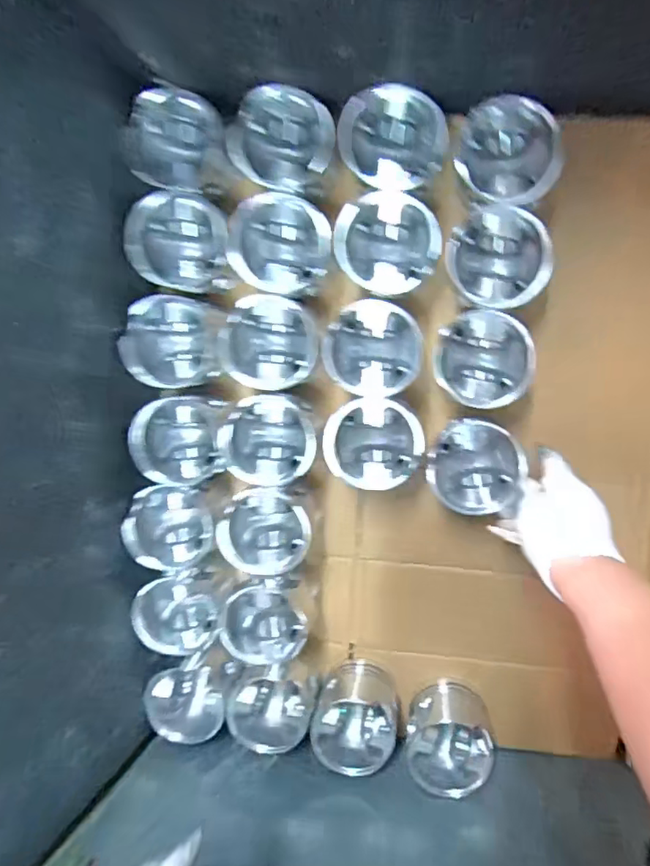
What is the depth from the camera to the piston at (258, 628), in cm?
61.6
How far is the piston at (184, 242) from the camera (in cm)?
55.7
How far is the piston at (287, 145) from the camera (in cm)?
54.2
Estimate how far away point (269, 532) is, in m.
0.560
